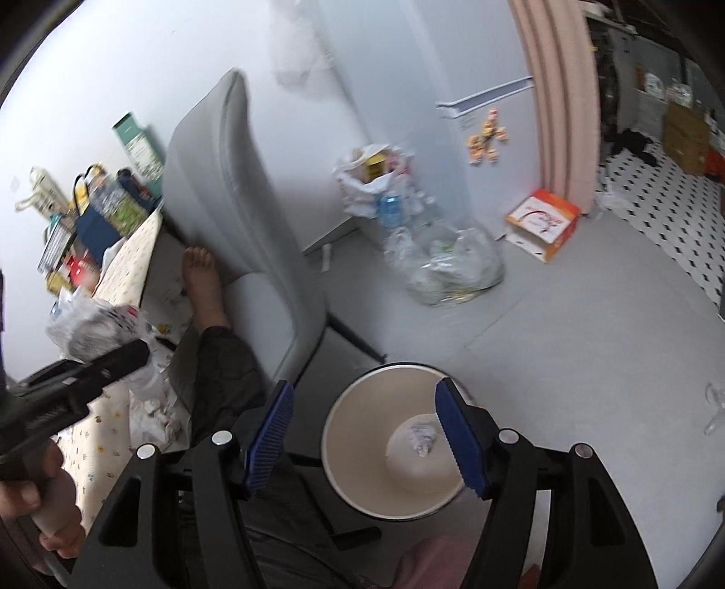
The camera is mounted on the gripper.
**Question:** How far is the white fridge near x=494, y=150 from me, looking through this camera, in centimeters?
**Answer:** Looks like 68 cm.

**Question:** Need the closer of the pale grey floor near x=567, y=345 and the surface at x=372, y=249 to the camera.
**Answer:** The pale grey floor near x=567, y=345 is nearer the lens.

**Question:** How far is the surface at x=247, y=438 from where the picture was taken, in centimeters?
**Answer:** Roughly 7 cm from the viewpoint.

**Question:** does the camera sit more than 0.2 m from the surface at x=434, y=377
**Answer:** Yep.

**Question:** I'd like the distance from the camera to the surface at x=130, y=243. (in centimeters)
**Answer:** The camera is 45 cm from the surface at x=130, y=243.

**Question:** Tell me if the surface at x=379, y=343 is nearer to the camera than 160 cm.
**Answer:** Yep.

